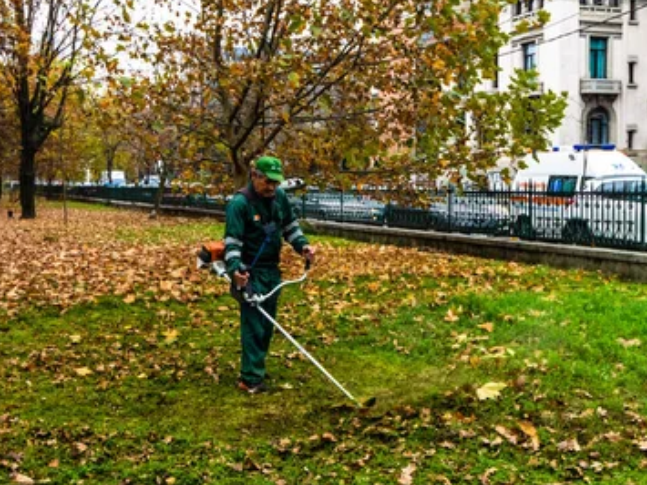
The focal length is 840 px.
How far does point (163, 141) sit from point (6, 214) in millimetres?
22969

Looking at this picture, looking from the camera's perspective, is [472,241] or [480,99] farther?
[472,241]

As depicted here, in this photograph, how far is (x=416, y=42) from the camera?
1323cm

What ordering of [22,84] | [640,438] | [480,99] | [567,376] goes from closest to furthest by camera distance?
[640,438]
[567,376]
[480,99]
[22,84]

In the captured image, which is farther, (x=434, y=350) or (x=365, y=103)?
(x=365, y=103)

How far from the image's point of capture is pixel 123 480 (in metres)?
5.34

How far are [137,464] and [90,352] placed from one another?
3294 mm

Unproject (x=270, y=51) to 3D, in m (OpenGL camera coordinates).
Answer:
(-0.89, 3.18, -13.97)

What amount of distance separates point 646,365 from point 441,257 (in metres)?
9.05

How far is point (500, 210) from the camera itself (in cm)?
1764

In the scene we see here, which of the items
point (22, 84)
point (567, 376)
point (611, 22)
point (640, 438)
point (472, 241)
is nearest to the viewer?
point (640, 438)

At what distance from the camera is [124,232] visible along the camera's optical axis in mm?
24176

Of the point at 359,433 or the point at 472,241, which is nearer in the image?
the point at 359,433

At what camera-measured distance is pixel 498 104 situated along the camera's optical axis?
42.0 feet

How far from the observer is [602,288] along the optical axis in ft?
39.7

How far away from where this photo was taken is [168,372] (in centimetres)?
795

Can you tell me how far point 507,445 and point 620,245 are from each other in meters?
9.52

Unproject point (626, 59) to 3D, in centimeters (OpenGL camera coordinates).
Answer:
(1679, 1020, -4786)

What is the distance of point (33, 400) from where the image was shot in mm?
7052

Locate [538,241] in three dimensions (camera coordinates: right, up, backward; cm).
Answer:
(412, 2, -1646)

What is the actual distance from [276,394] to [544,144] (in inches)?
297

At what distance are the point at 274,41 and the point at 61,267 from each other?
5.31 metres

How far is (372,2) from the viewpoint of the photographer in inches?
501
